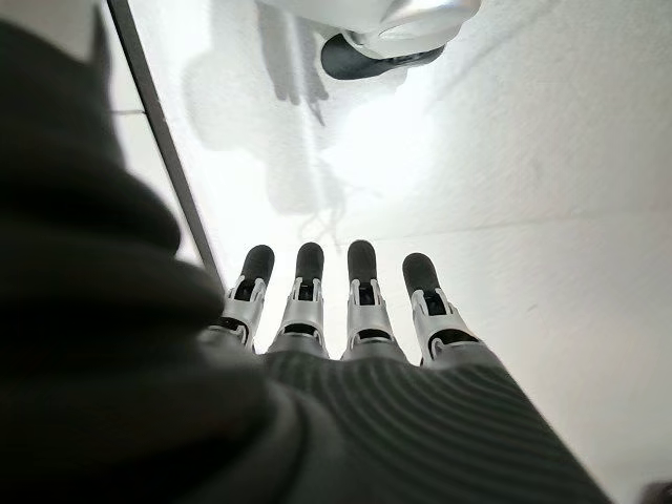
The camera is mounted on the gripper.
**How far from the camera would you say point (578, 117) is? (Unit: millimeters) Roughly is fine.**
410

**the depth at point (606, 141)? (Unit: millimeters) Roughly is fine.**
420

**From this vantage point, how far off is point (566, 58)? (Unit: millimeters) Roughly is fine.**
386

**How far into the scene is point (618, 209), counting from the camera? (Unit: millimeters) Roughly is fine.**
452

**Quick one: depth of point (596, 148)? (Unit: millimeters) Roughly is fine.**
423

**What's the depth to point (528, 234)? (Unit: millimeters) Roughly is fine.**
464

**Distance of point (582, 76) from the lens? (Unit: millimeters) Roughly is fine.**
393

